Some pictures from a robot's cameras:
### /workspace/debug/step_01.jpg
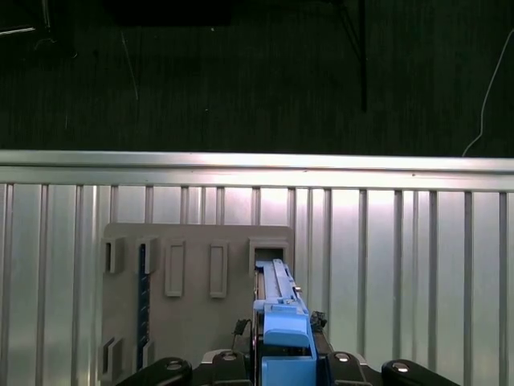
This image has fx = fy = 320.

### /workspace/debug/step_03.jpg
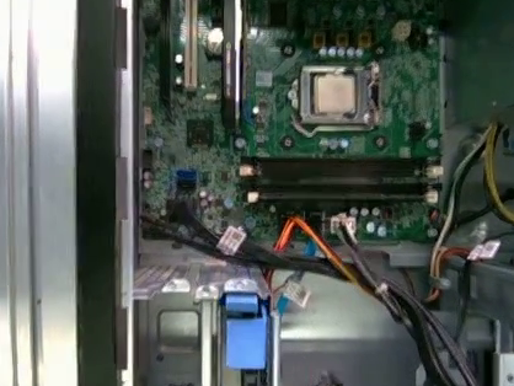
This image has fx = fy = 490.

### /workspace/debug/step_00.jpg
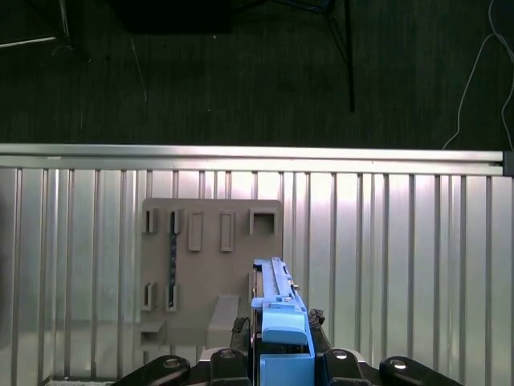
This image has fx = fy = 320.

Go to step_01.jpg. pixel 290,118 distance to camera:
1118 millimetres
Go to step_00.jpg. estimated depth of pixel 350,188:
477 millimetres
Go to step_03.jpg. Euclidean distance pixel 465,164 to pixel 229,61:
210 millimetres
